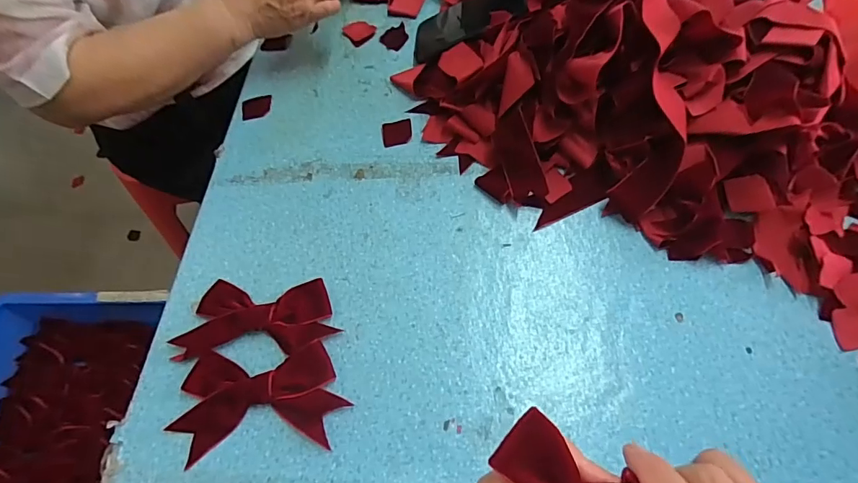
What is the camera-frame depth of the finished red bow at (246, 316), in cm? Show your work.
Edges: (167, 342), (341, 331)
Physical span across the view ≈ 16.0 cm
Apparent span = sqrt((341 - 167)^2 + (342 - 331)^2) = 174 px
Focal length ≈ 450 px
Distance = focal length * physical span / apparent span = 450 * 16.0 / 174 = 41.4 cm
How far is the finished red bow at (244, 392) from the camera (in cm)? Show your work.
Edges: (164, 429), (352, 404)
Physical span across the view ≈ 15.9 cm
Apparent span = sqrt((352 - 164)^2 + (429 - 404)^2) = 190 px
Distance = focal length * physical span / apparent span = 450 * 15.9 / 190 = 37.7 cm
